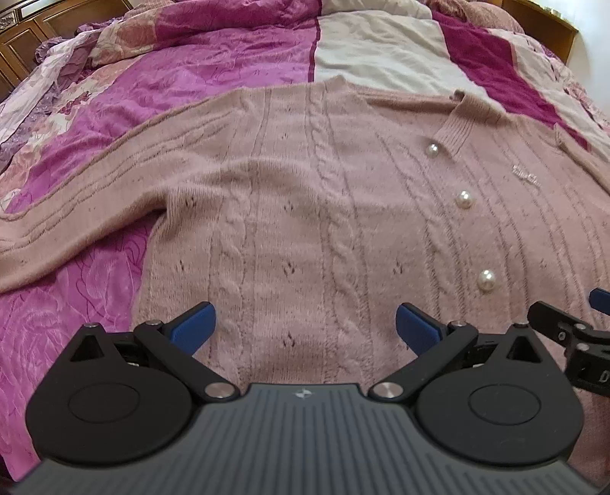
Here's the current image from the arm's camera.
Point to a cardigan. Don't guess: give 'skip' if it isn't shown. x=305, y=229
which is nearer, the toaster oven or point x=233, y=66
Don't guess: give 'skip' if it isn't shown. skip
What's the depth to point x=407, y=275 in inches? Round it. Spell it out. Seven inches.
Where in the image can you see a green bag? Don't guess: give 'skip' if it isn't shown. skip
